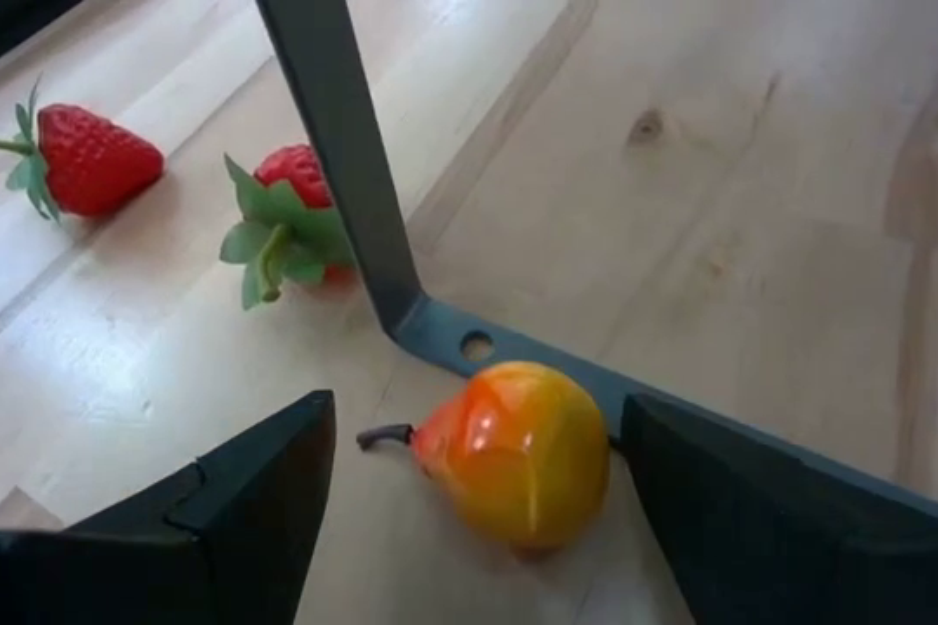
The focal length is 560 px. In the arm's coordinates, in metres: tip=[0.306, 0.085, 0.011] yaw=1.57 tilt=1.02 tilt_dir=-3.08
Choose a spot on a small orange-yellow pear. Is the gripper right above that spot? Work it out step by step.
Small orange-yellow pear: pixel (518, 452)
Going straight down, the gripper lands at: (482, 415)
Offset right in the image ≈ 0.005 m
Offset up in the image ≈ -0.014 m
Image right, in the arm's axes = (cos(yaw), sin(yaw)) = (cos(1.57), sin(1.57)) = (0.001, 1.000)
Image up, in the arm's axes = (-sin(yaw), cos(yaw)) = (-1.000, 0.001)
Move = offset right × image right + offset up × image up = 0.005 × (0.001, 1.000) + (-0.014) × (-1.000, 0.001) = (0.014, 0.005) m
Target = tip + move = (0.306, 0.085) + (0.014, 0.005) = (0.320, 0.090) m
Distance to move = √(0.014² + 0.005²) = 0.015 m
Lined up (within 0.02 m)? 0.015 < 0.02, so yes
